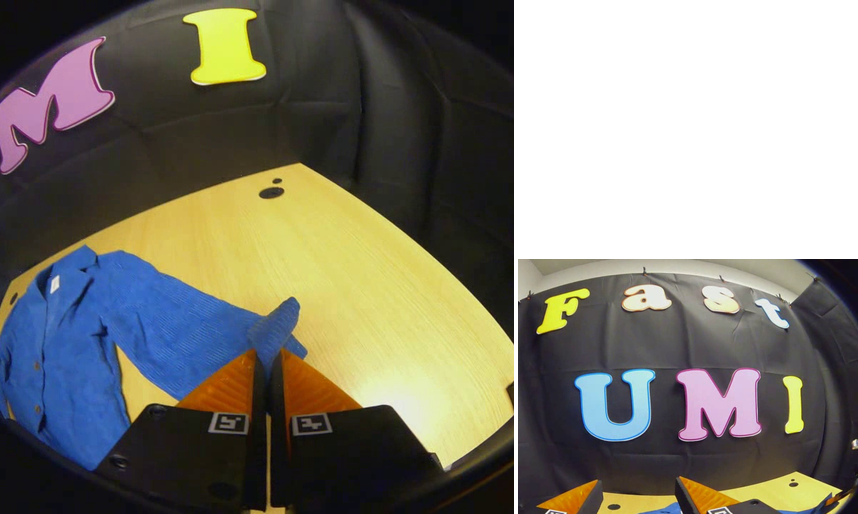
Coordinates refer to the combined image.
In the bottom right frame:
Between the surface at <620, 455> and the surface at <711, 295>, the one closer to the camera is the surface at <620, 455>.
The surface at <551, 411> is at a depth of 53.7 centimetres.
The camera depth at the surface at <571, 448> is 54.4 centimetres.
The distance from the surface at <554, 362> to the surface at <711, 295> is 86.1 centimetres.
distance from the surface at <551, 411> to the surface at <705, 439> is roughly 68.8 centimetres
